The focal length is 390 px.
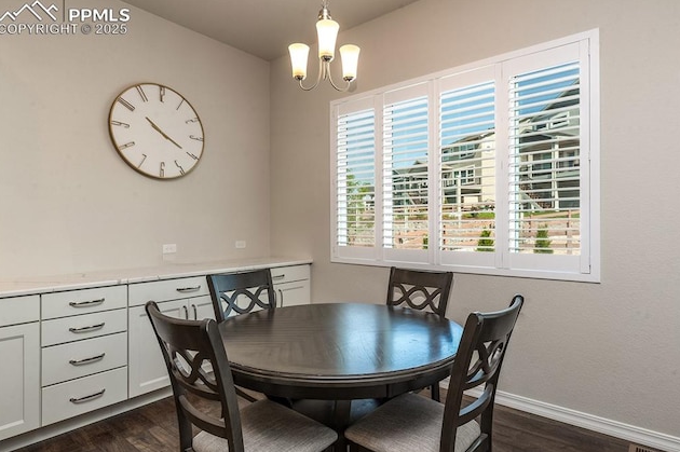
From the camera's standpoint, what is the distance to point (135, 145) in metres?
3.30

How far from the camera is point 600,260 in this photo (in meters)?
2.39

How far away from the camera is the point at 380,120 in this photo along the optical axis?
3.46 meters

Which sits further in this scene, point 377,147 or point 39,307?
point 377,147

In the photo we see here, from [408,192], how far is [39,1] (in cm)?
307

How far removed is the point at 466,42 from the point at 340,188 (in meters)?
1.62

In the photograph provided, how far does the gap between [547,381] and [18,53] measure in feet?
13.9

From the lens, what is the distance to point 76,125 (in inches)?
117

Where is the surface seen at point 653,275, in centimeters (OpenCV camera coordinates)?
(178, 28, 223)

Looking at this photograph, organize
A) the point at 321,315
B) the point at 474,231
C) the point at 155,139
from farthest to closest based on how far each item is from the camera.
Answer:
the point at 155,139 > the point at 474,231 > the point at 321,315

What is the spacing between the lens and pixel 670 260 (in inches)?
86.0

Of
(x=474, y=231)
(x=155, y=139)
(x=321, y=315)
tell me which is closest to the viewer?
(x=321, y=315)

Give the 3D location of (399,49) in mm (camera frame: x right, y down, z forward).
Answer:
(509, -1505, 3352)

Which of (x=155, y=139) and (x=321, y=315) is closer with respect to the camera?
(x=321, y=315)

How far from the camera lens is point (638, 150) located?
228cm

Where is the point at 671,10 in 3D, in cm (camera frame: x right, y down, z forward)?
(183, -119, 217)

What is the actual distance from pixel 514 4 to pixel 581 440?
9.29 ft

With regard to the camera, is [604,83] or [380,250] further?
[380,250]

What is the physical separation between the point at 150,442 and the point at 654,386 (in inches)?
116

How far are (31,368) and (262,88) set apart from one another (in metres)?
3.31

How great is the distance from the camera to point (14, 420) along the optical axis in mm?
2195

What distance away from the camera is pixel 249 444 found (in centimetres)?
144

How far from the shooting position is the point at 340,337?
1.80 meters
